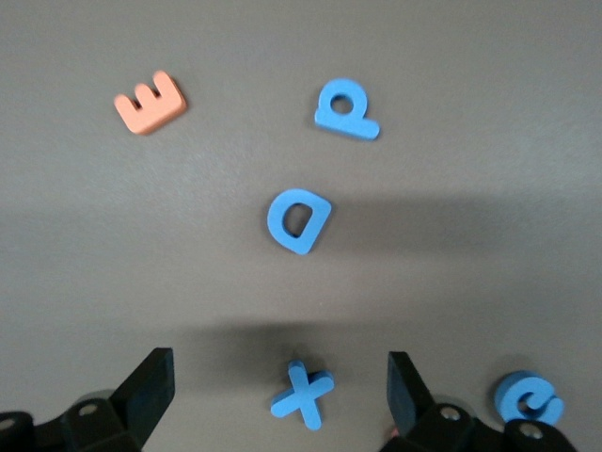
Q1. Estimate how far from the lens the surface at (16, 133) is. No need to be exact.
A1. 19 centimetres

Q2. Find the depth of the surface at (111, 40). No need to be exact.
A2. 19 centimetres

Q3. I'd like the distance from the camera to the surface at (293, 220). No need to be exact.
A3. 20 centimetres

